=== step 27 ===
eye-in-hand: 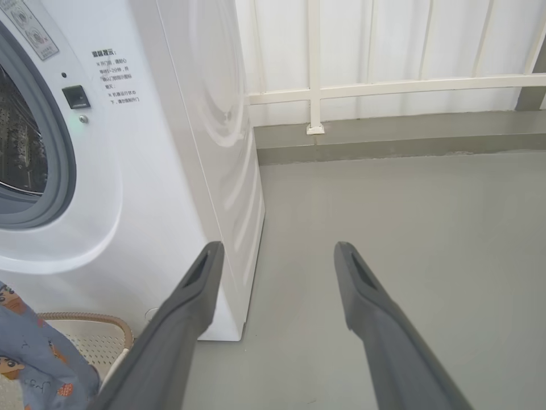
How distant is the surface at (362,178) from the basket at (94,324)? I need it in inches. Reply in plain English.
Measured point to point, the basket at (94,324) and the surface at (362,178) are 32.7 in apart.
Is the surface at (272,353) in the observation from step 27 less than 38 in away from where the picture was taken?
Yes.
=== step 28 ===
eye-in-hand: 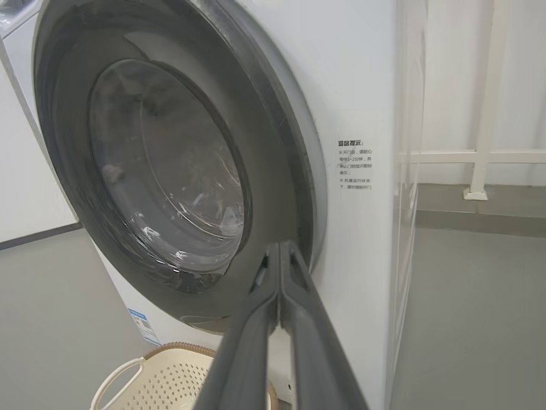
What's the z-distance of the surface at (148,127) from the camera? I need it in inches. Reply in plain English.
The distance between the lens and the surface at (148,127) is 16.4 in.
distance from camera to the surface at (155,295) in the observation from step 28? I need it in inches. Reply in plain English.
The range from the camera to the surface at (155,295) in the observation from step 28 is 18.2 in.
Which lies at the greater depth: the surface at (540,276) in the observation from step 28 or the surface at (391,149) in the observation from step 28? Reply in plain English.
Of the surface at (540,276) in the observation from step 28 and the surface at (391,149) in the observation from step 28, the one sitting further away is the surface at (540,276) in the observation from step 28.
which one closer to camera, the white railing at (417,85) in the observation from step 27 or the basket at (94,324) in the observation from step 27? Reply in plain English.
Between the white railing at (417,85) in the observation from step 27 and the basket at (94,324) in the observation from step 27, the one more in the foreground is the basket.
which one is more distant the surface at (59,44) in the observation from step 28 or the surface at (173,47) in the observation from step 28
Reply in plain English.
Between the surface at (59,44) in the observation from step 28 and the surface at (173,47) in the observation from step 28, the one lying at greater depth is the surface at (59,44) in the observation from step 28.
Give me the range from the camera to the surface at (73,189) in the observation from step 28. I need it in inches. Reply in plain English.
Along the camera's viewing axis, the surface at (73,189) in the observation from step 28 is 17.6 in out.
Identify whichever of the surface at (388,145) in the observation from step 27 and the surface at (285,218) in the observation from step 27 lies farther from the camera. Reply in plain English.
Between the surface at (388,145) in the observation from step 27 and the surface at (285,218) in the observation from step 27, the more distant from the lens is the surface at (388,145) in the observation from step 27.
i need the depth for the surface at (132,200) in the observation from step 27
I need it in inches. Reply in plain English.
The surface at (132,200) in the observation from step 27 sits 12.8 in from the camera.
